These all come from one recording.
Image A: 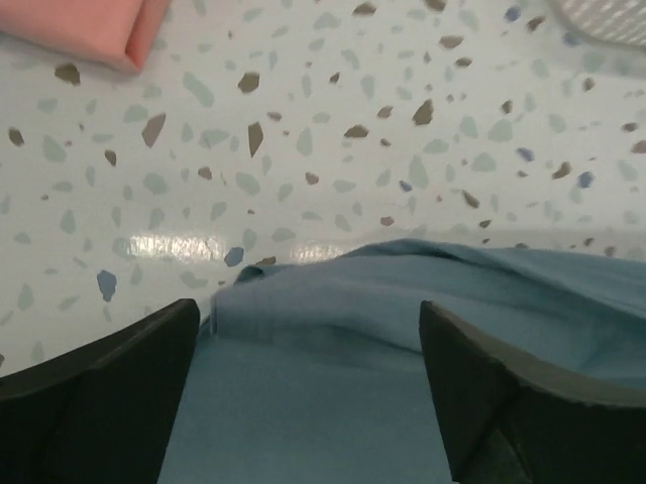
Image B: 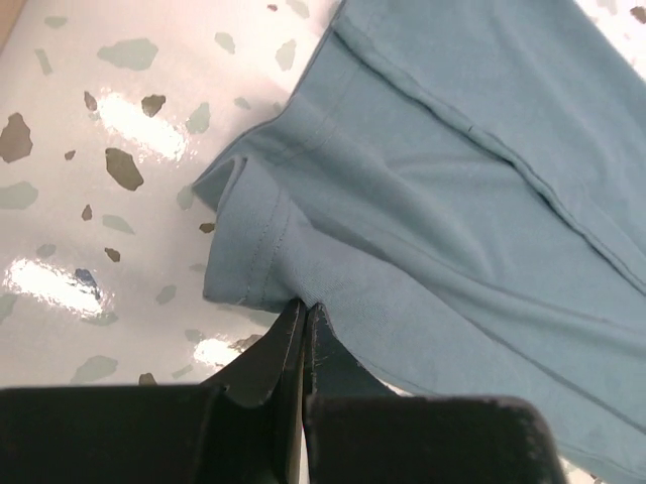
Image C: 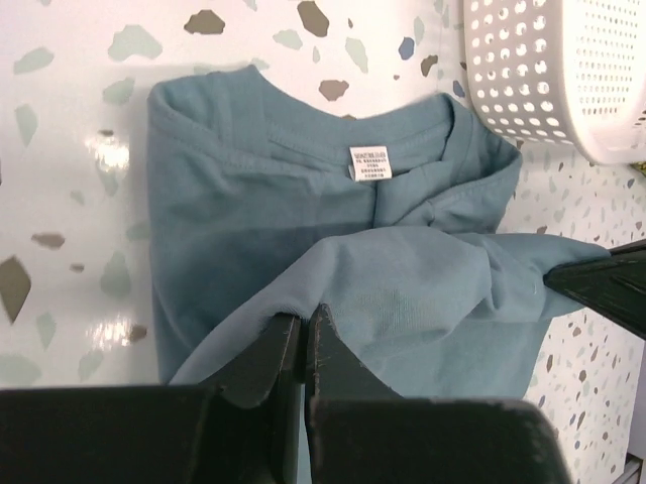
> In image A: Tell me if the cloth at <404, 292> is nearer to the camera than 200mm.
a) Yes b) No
b
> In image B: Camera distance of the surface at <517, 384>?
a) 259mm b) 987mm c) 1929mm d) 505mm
a
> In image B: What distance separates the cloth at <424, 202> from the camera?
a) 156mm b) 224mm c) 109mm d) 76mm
b
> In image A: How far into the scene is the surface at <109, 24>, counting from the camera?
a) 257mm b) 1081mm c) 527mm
a
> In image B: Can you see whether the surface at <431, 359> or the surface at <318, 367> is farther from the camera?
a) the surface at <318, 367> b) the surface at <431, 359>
b
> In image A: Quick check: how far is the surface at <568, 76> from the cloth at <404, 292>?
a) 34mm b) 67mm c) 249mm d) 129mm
c
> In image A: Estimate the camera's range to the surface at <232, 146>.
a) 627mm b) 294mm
b
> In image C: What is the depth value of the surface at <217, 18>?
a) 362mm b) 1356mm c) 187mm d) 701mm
c
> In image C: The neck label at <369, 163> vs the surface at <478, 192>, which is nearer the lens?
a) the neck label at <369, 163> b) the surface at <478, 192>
a
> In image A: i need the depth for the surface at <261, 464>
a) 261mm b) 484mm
a
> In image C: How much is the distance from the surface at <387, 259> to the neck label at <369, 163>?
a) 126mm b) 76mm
b
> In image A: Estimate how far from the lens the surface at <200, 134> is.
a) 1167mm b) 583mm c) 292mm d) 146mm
c
